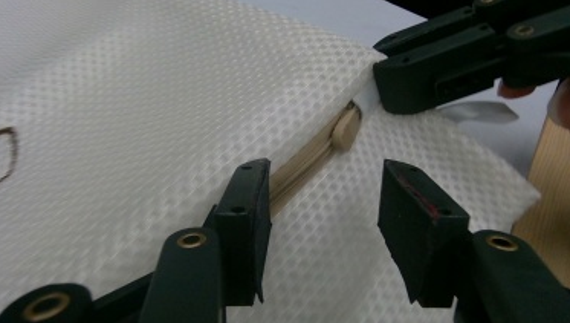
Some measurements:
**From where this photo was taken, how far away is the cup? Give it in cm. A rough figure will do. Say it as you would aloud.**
can't see any cup

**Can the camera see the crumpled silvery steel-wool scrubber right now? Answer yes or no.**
no

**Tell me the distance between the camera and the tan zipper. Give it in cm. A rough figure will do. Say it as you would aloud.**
eleven centimetres

